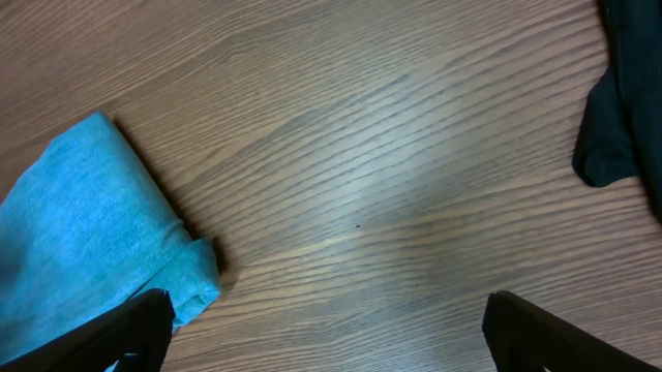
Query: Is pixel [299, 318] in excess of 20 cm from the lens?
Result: yes
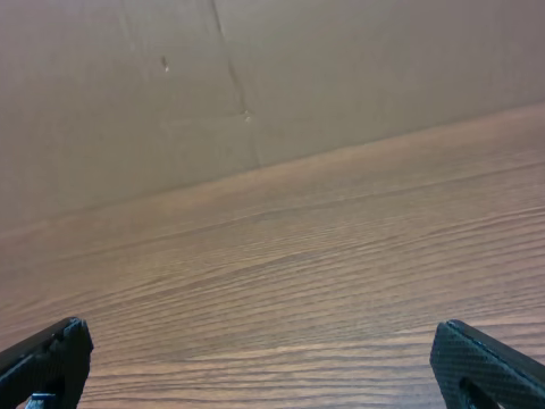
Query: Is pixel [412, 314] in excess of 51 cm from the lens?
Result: no
